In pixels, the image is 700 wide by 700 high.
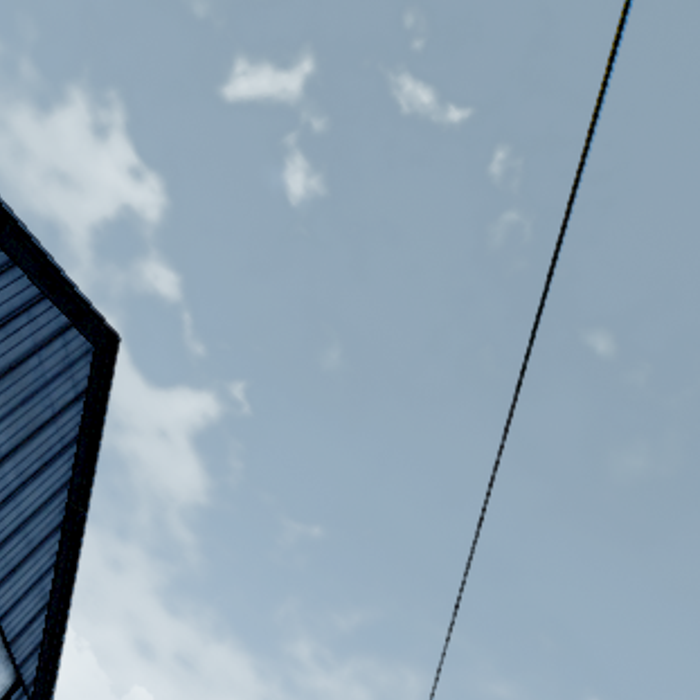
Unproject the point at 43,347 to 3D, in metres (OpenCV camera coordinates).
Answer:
(-8.17, -0.05, 17.55)

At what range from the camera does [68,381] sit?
18.9 metres

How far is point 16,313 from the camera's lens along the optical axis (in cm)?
1633

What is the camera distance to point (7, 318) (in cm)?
1610

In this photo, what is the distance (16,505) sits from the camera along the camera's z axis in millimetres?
18320

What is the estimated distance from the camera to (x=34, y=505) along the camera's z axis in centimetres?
1903

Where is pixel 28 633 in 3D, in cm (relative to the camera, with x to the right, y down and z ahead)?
(-1017, 877, 2051)

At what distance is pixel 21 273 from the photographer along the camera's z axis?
16101mm

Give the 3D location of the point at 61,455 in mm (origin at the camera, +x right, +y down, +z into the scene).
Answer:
(-8565, 3067, 19525)

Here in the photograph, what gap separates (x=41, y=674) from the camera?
21832 millimetres

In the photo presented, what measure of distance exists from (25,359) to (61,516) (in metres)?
5.88

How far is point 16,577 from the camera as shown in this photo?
1921 centimetres

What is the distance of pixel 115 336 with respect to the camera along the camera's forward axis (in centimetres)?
1966

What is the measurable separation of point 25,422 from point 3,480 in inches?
65.2
